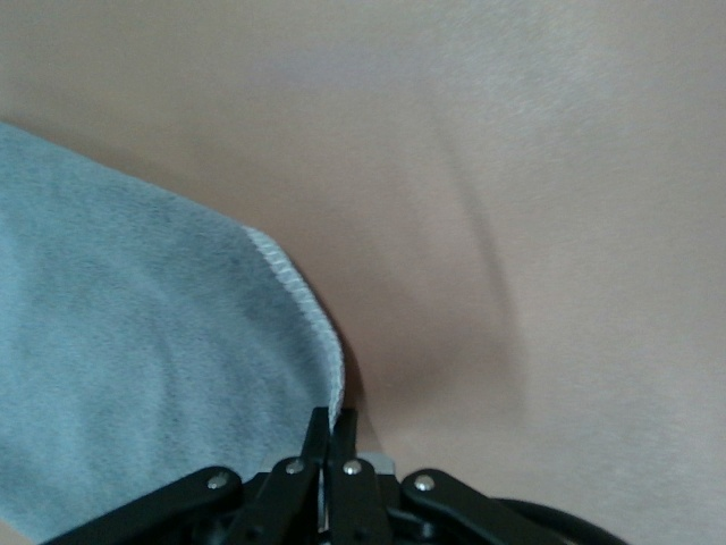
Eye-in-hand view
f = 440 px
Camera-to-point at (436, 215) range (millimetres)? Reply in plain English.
That's 154 mm.
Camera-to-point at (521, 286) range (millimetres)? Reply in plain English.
That's 148 mm.
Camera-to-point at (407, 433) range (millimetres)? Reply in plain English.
That's 163 mm.
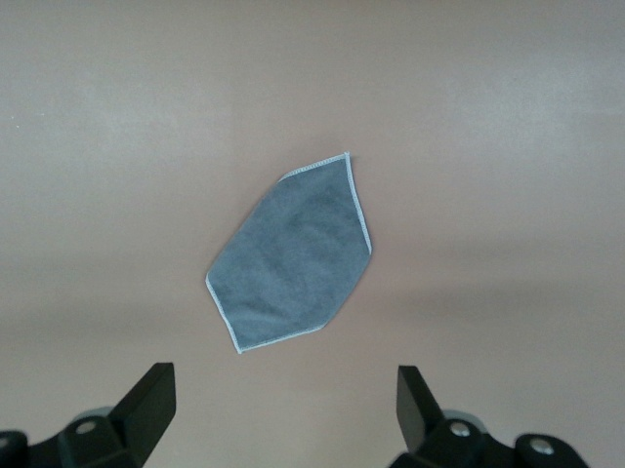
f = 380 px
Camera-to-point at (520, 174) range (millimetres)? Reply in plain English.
That's 529 mm.
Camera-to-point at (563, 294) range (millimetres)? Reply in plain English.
That's 556 mm.
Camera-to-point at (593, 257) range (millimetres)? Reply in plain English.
That's 547 mm.
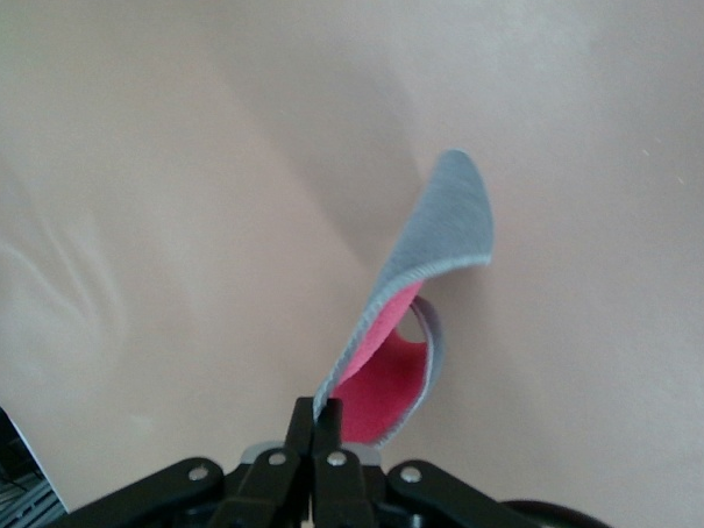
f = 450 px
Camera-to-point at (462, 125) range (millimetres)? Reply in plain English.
That's 421 mm.
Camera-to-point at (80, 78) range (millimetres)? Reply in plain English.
That's 512 mm.
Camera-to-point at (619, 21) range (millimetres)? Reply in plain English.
That's 372 mm.
